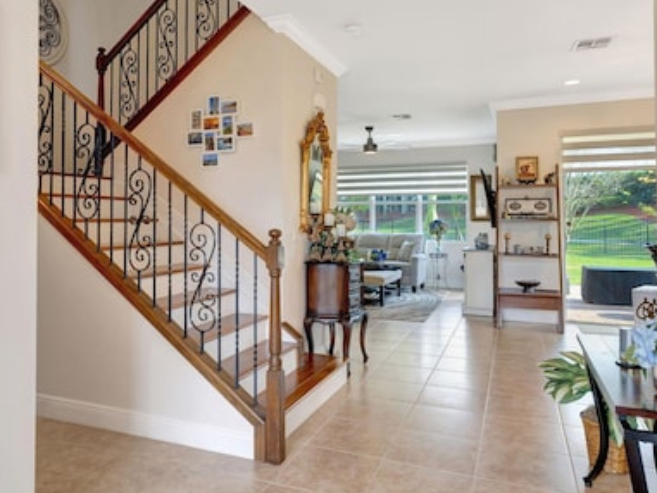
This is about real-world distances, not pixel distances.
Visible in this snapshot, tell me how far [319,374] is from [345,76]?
3255mm

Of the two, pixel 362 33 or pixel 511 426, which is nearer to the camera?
pixel 511 426

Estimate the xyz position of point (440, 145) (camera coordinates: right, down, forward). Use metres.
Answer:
(2.16, -1.99, 10.21)

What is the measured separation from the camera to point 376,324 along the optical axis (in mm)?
6614

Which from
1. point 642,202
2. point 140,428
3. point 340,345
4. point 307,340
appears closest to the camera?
point 140,428

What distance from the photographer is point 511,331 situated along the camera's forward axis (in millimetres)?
6212

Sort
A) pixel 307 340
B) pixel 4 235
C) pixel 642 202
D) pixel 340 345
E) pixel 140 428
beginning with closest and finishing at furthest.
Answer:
pixel 4 235, pixel 140 428, pixel 307 340, pixel 340 345, pixel 642 202

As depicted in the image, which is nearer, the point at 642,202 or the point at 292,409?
the point at 292,409

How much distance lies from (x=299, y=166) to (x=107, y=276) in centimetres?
182

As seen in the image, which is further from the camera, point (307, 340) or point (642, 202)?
point (642, 202)

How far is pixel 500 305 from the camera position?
6599 mm

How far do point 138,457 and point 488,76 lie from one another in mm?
4777

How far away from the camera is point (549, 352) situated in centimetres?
528

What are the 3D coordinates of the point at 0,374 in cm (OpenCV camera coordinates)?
(-113, 44, 170)

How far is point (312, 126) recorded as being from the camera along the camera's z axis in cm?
430

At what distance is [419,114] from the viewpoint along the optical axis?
7.41 meters

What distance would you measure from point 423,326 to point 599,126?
311 cm

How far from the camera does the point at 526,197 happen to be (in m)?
6.65

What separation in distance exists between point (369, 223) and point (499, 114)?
4.91 metres

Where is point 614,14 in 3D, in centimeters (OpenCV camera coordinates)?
(206, -169, 383)

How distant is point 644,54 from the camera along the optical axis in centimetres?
475

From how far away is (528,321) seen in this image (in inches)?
265

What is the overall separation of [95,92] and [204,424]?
13.2 feet
